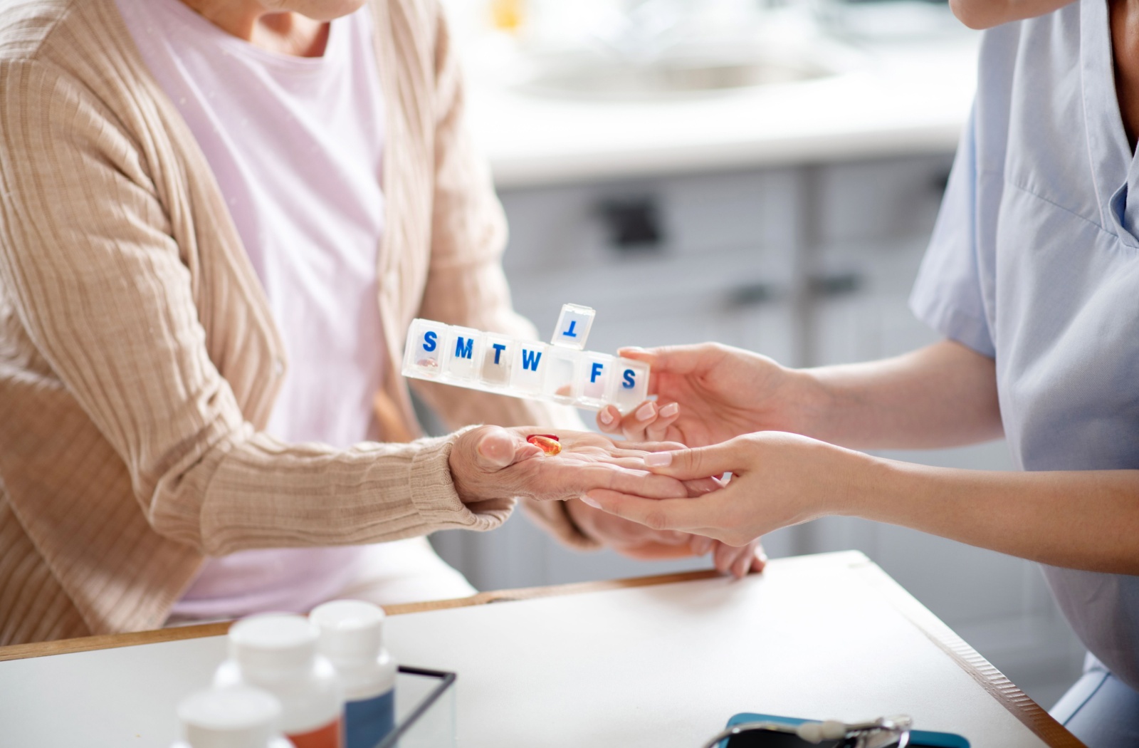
distance from camera to the pill organizer at 527,364: 116 cm
the white bottle cap at 273,642 estimated length: 4 cm
longest side of the pill organizer at 527,364: 17 cm
lens-to-white bottle cap at 273,642 distance: 78 cm
the pill organizer at 527,364 to the white bottle cap at 273,642 dist: 41 cm
